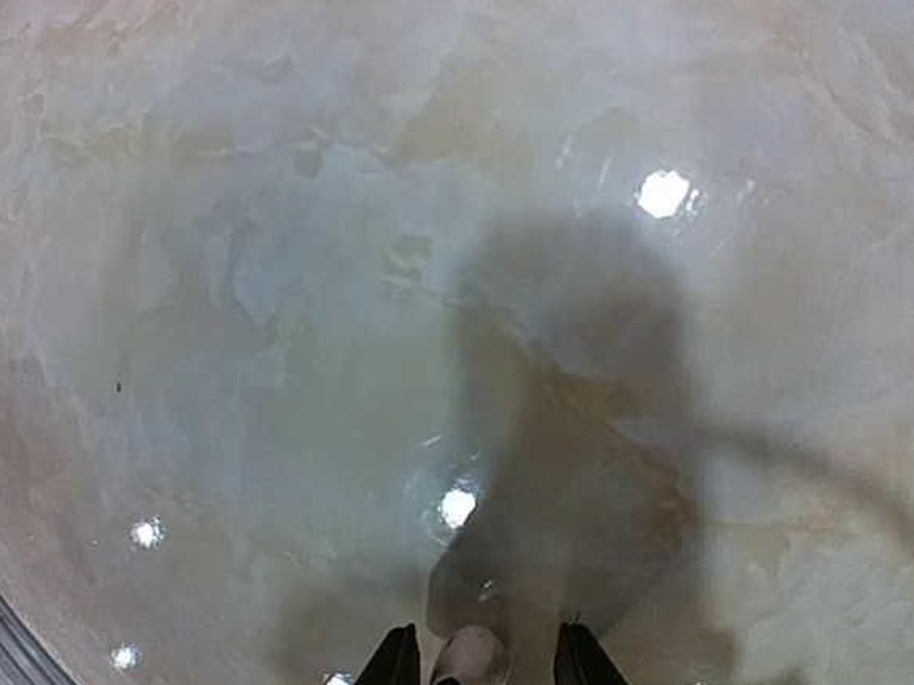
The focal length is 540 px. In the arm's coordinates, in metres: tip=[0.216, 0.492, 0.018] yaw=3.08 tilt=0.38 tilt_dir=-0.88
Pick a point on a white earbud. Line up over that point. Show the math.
White earbud: pixel (466, 660)
Going straight down, the gripper lands at: (487, 650)
Offset right in the picture ≈ -0.003 m
Offset up in the picture ≈ 0.001 m
Picture right, in the arm's axes = (cos(yaw), sin(yaw)) = (cos(3.08), sin(3.08)) = (-0.998, 0.062)
Picture up, in the arm's axes = (-sin(yaw), cos(yaw)) = (-0.062, -0.998)
Move = offset right * picture right + offset up * picture up = -0.003 * (-0.998, 0.062) + 0.001 * (-0.062, -0.998) = (0.003, -0.001) m
New position = tip + move = (0.216, 0.492) + (0.003, -0.001) = (0.219, 0.491) m
Length of the move = sqrt(0.003^2 + (-0.001)^2) = 0.003 m
Lined up to begin with (within 0.02 m)? 0.003 < 0.02, so yes
